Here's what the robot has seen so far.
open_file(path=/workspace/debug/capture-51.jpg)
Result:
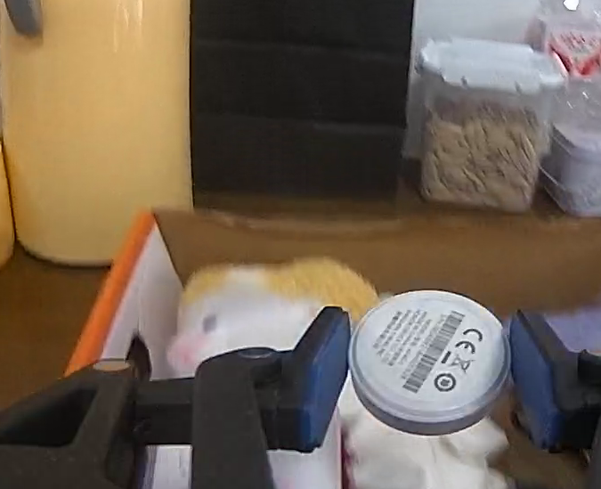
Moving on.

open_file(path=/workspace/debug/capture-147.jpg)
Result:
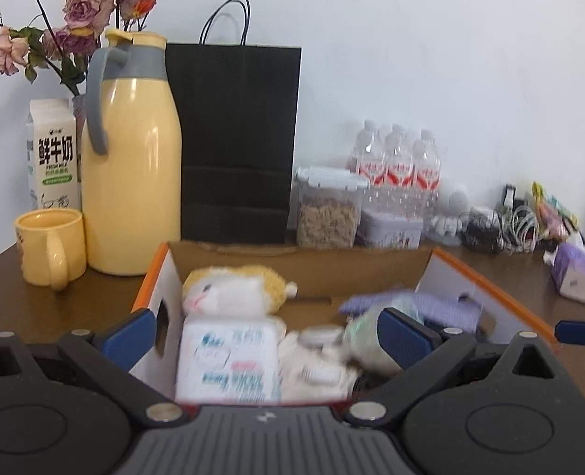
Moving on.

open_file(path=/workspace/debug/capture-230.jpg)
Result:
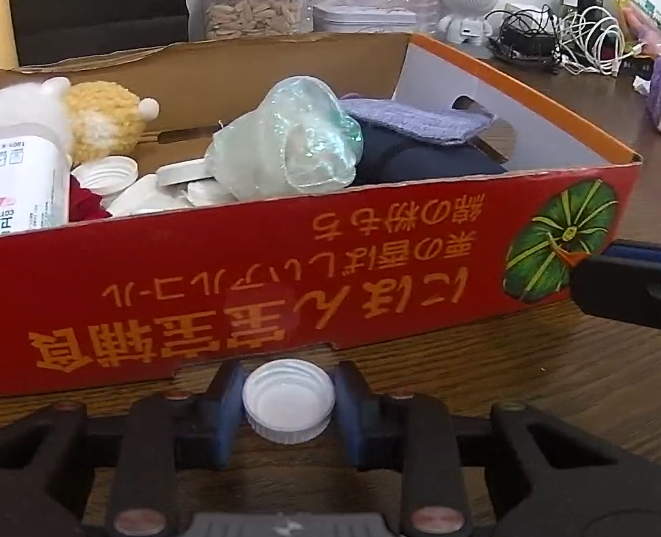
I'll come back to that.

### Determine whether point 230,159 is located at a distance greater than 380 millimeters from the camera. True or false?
False.

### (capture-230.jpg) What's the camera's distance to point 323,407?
136 millimeters.

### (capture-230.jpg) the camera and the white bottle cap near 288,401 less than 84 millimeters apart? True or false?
False.

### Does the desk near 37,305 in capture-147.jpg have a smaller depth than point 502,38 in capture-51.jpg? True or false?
True.

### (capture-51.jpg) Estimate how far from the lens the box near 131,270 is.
314 millimeters.

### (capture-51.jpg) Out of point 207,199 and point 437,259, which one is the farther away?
Point 207,199.

